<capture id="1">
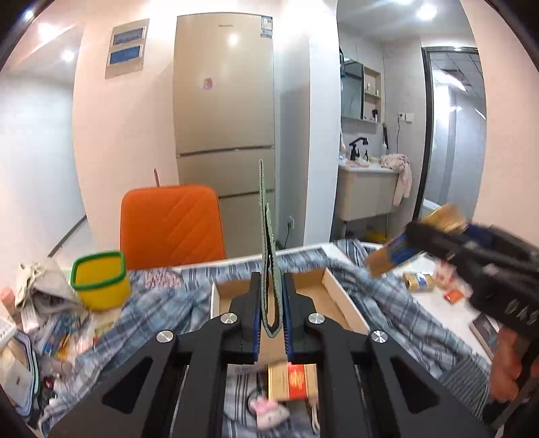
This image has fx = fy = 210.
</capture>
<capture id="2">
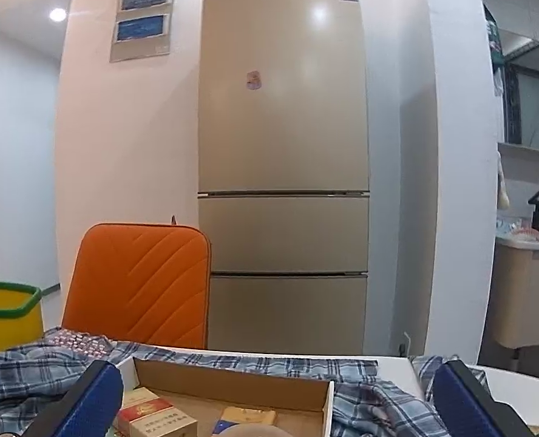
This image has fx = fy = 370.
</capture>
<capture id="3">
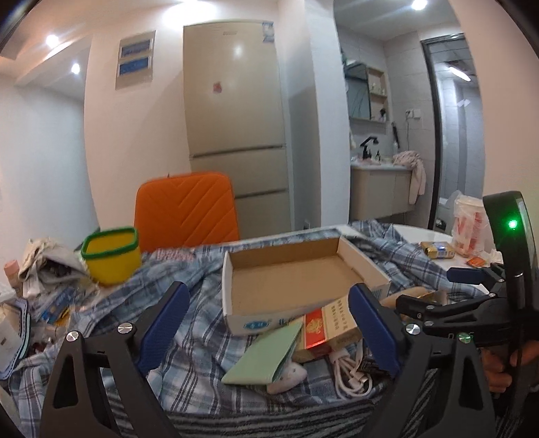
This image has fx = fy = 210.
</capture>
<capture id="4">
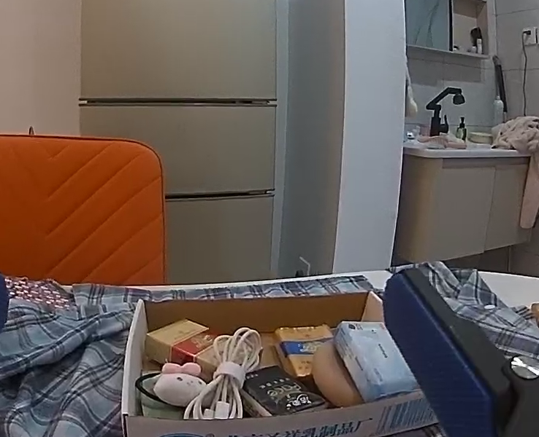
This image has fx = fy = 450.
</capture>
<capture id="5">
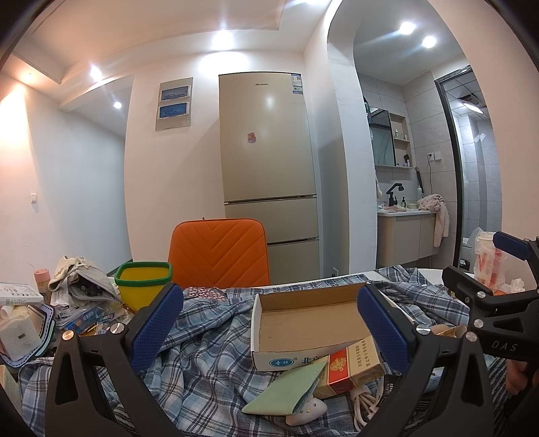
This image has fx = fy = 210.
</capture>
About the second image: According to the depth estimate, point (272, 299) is 113 cm from the camera.
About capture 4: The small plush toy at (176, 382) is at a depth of 30 cm.
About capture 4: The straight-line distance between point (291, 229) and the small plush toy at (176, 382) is 147 cm.
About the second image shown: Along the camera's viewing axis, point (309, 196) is 110 cm out.
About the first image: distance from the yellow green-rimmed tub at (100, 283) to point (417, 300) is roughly 67 cm
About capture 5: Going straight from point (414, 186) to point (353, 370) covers 228 cm.
